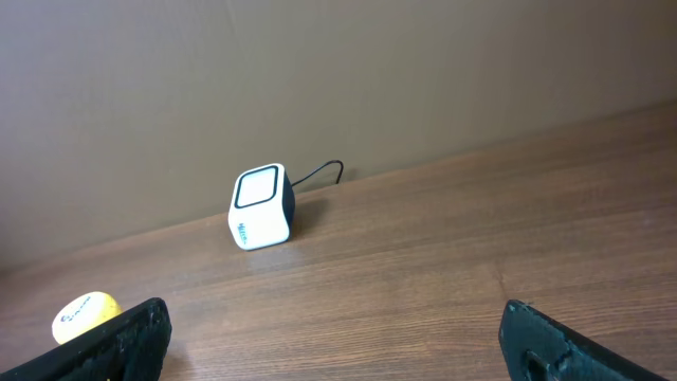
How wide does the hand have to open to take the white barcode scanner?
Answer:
0.104 metres
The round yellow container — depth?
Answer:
0.338 metres
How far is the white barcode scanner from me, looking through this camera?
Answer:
0.510 metres
